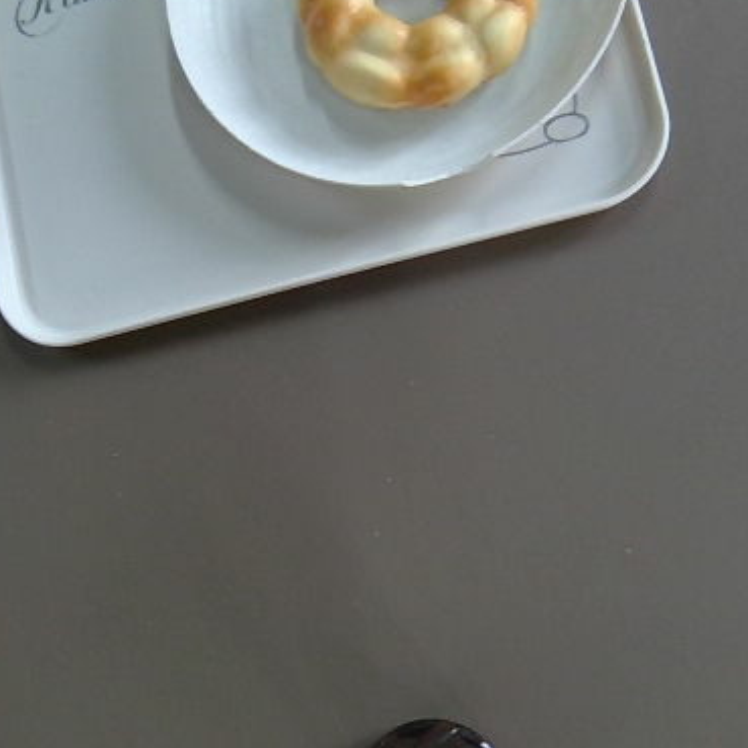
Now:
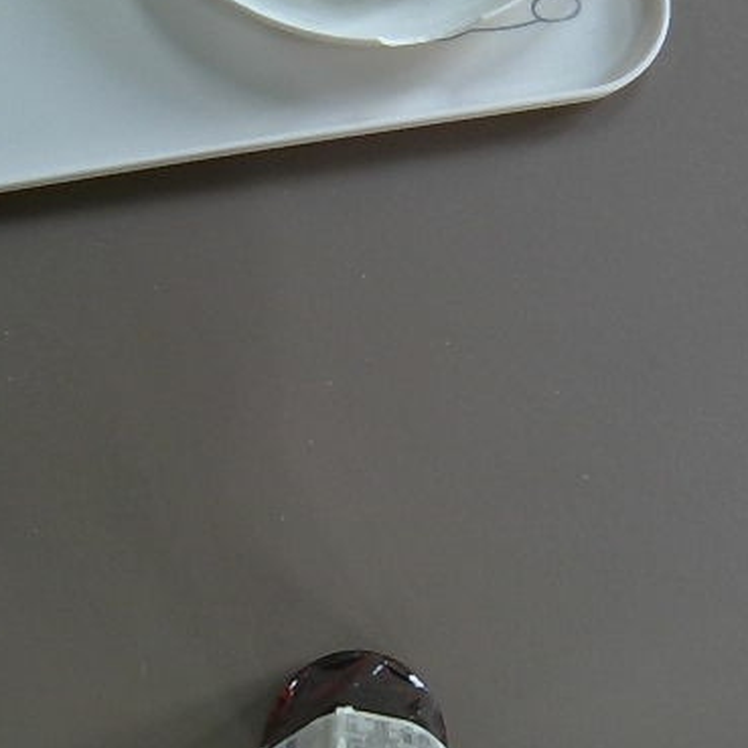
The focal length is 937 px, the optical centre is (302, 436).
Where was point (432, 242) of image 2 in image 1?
[471, 348]
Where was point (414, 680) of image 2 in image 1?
[482, 744]
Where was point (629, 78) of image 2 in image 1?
[639, 184]
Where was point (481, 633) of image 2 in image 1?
[541, 698]
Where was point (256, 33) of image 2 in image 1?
[303, 181]
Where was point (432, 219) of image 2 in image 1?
[469, 328]
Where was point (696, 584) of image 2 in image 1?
[741, 645]
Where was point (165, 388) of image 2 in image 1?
[247, 494]
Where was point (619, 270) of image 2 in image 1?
[644, 359]
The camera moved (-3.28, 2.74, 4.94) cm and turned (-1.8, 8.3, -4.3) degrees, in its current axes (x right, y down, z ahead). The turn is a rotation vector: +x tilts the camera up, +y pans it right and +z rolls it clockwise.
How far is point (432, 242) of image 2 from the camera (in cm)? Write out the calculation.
In image 1: (471, 348)
Lens distortion: small
Corrected for the turn = (471, 348) rotated by (1.8, -8.3, 4.3) degrees = (341, 328)
Shift in x = 341 - 432 = -91 px
Pixels from centre = 341 - 302 = 39 px
Depth = (focal length × move right - pixels from centre × move ahead) / shift = (937 × (-3.28) - 39 × 4.94) / (-91) = (-3073.36 - 192.66) / (-91) = -3266.02 / (-91) = 35.9 cm
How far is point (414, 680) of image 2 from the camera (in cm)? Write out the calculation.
In image 1: (482, 744)
Lens distortion: small
Corrected for the turn = (482, 744) rotated by (1.8, -8.3, 4.3) degrees = (321, 715)
Shift in x = 321 - 414 = -93 px
Pixels from centre = 321 - 302 = 19 px
Depth = (focal length × move right - pixels from centre × move ahead) / shift = (937 × (-3.28) - 19 × 4.94) / (-93) = (-3073.36 - 93.86) / (-93) = -3167.22 / (-93) = 34.1 cm
